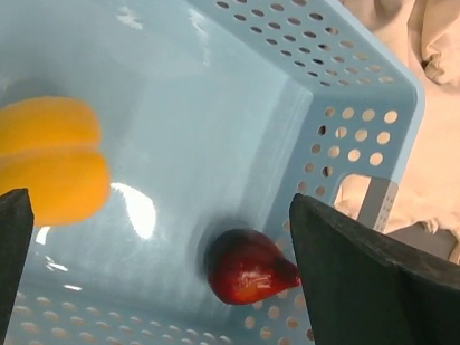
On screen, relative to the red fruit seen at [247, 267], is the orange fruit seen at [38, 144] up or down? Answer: up
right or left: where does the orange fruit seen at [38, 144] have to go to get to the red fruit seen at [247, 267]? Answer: right
